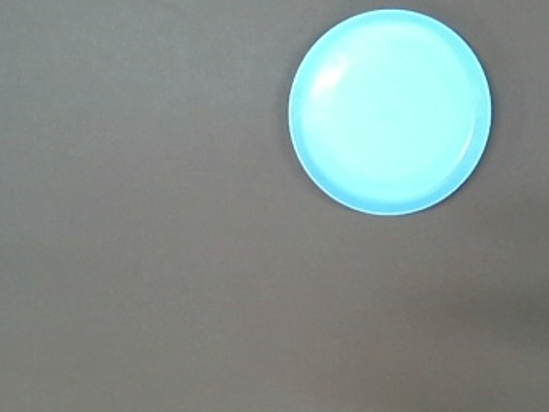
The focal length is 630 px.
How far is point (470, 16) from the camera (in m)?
0.57
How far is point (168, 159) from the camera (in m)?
0.61
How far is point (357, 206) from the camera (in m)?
0.59
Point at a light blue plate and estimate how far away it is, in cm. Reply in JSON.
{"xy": [389, 110], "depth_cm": 58.5}
